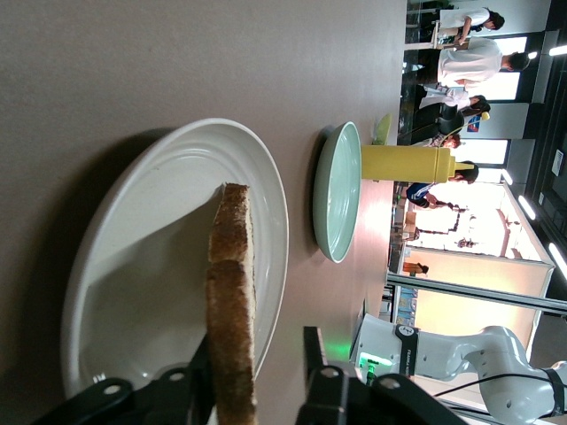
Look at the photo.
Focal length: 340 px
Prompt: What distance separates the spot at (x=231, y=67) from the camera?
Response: 248 millimetres

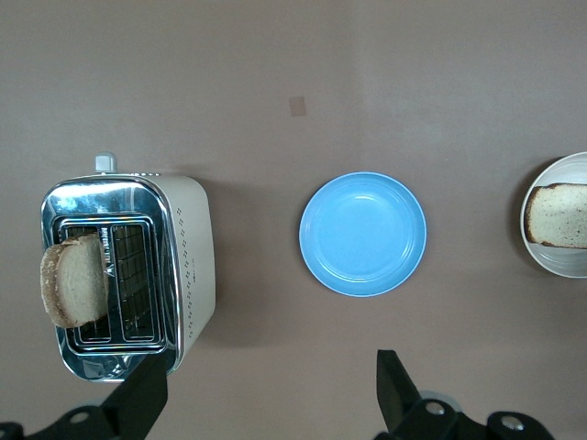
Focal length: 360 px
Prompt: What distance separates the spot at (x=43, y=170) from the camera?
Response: 574 millimetres

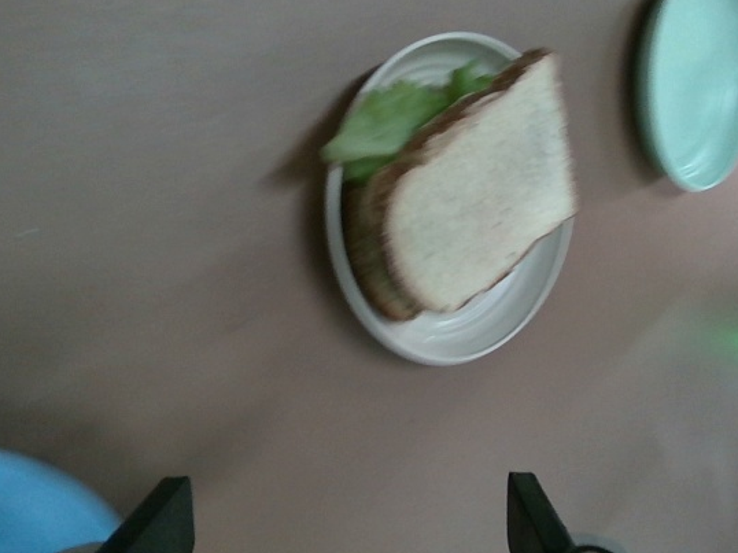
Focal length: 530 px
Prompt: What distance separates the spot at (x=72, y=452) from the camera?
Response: 245 millimetres

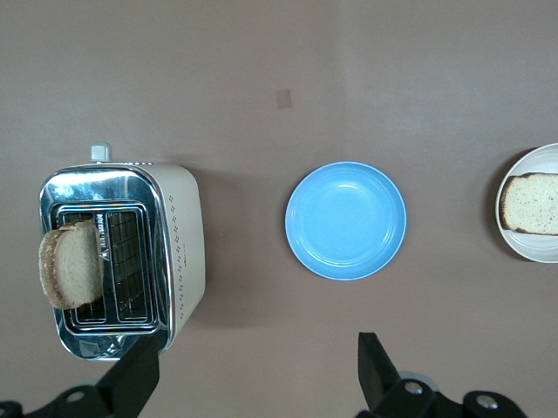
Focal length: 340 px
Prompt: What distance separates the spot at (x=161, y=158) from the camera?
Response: 570 millimetres

